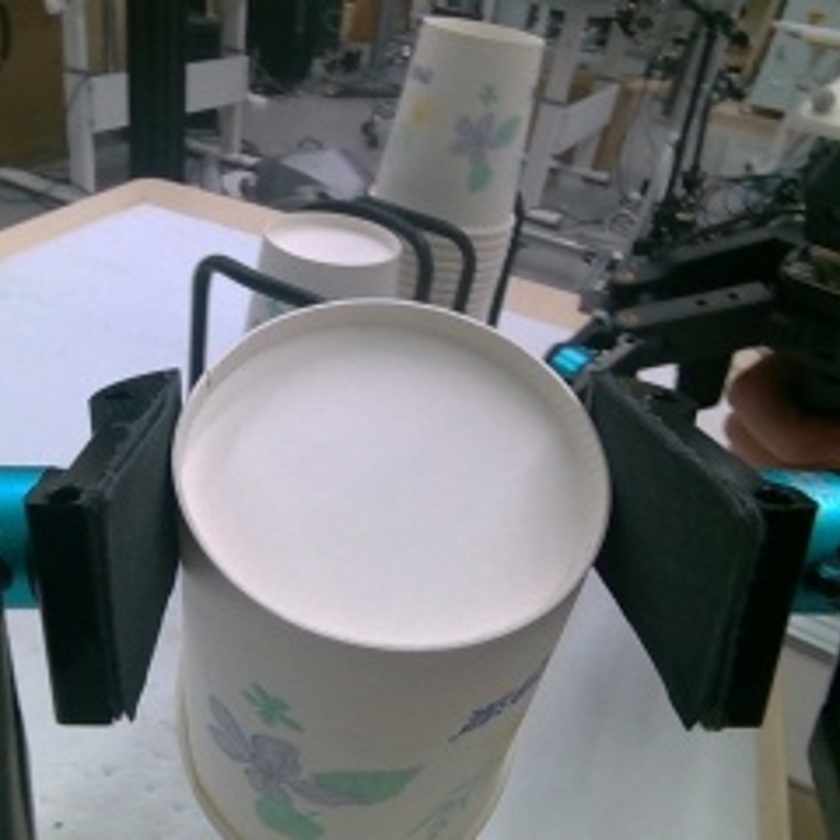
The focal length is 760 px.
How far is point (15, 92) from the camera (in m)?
2.375
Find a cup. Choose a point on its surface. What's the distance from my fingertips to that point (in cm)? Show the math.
Where the fingertips would meet: at (380, 469), depth ≈ 11.4 cm
Cup: at (386, 526), depth ≈ 8.5 cm
Ahead = object depth - fingertip depth = 8.5 - 11.4 = -2.9 cm
Right of the fingertips ≈ -0.2 cm
Down from the fingertips ≈ 0.5 cm
Total distance = √(ahead² + right² + down²) = √((-2.9)² + (-0.2)² + 0.5²) = 2.9 cm
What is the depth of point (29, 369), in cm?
43.1
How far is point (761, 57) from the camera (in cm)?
395.2
